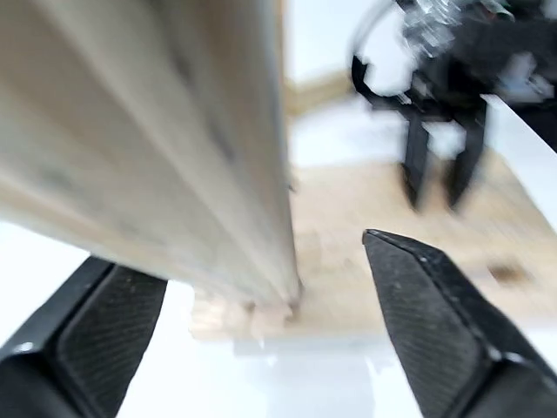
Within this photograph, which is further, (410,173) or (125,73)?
(410,173)

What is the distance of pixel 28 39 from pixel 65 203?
0.075ft

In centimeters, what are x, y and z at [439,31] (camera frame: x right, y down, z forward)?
(10.5, -12.6, 17.2)

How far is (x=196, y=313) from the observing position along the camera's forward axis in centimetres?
16.5

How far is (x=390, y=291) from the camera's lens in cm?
7.9

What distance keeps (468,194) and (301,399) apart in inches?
7.52

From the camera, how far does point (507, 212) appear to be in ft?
0.651

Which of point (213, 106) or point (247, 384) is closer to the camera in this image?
point (213, 106)

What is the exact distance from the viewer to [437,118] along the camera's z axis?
0.630 ft

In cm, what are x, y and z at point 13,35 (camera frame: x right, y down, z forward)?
(-2.8, -2.0, 2.6)

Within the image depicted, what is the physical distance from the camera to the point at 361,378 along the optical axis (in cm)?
15.3

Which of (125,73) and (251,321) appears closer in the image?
(125,73)

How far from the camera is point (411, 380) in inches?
2.65

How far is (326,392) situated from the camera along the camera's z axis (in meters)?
0.150

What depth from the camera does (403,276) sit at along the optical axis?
0.071 m

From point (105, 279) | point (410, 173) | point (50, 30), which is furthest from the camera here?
point (410, 173)

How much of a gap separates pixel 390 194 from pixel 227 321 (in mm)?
155

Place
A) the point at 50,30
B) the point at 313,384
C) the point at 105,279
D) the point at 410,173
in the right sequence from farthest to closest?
the point at 410,173, the point at 313,384, the point at 105,279, the point at 50,30

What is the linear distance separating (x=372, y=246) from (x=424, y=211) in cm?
13.6

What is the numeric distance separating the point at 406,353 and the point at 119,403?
2.86 inches

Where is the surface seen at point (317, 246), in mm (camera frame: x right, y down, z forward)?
(28, 16, 190)

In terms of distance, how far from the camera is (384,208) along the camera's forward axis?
204 millimetres

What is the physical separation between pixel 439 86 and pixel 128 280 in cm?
21.8
